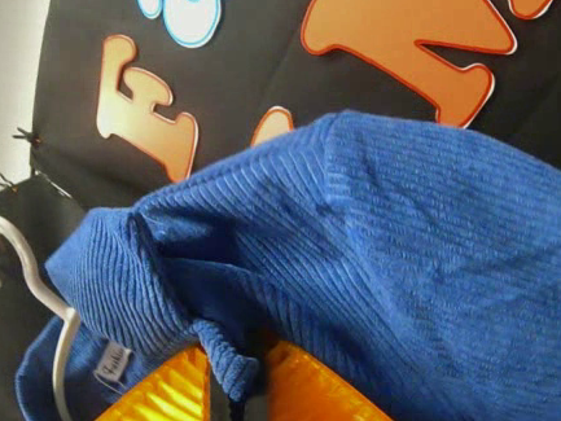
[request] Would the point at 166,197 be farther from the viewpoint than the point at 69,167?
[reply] No
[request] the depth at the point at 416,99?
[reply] The camera is 59.4 cm from the point at 416,99.
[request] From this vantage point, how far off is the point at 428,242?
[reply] Around 13.7 cm.
